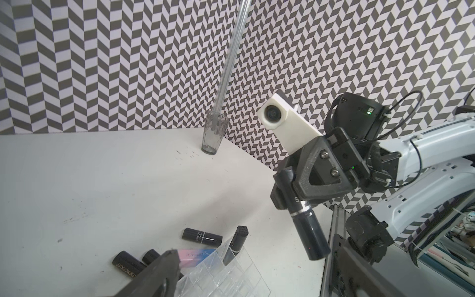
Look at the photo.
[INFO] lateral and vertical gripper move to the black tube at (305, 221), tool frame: Right: 46 mm and down: 23 mm.
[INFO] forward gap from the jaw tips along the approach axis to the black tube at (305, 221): 45 mm.
